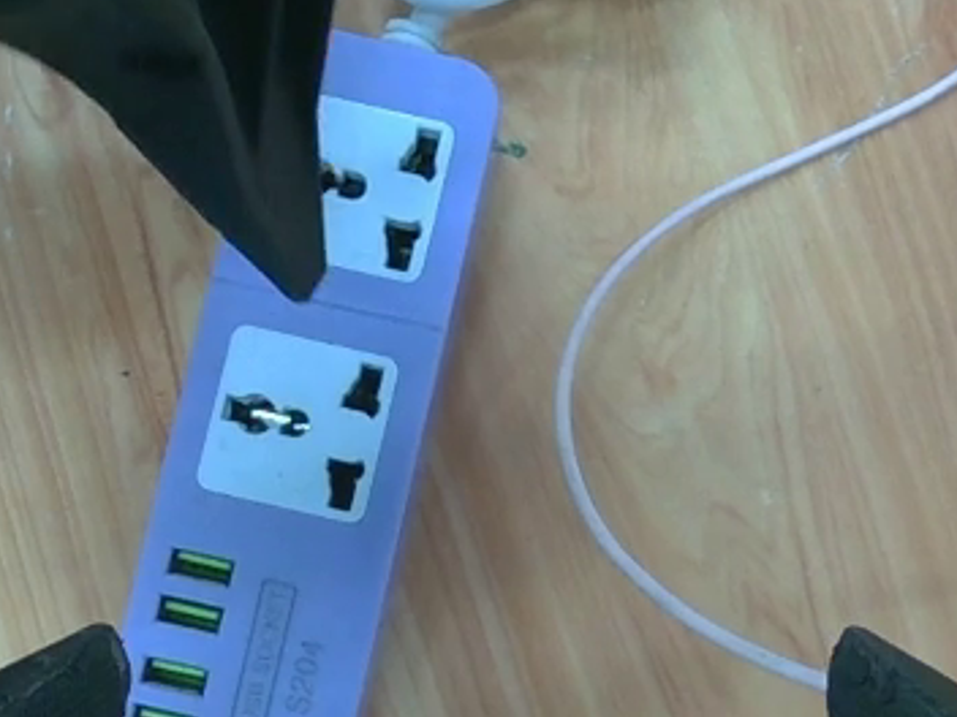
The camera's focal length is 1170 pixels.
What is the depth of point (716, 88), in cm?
27.0
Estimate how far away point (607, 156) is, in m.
0.27
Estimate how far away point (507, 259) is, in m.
0.27
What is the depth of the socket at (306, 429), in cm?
23.1
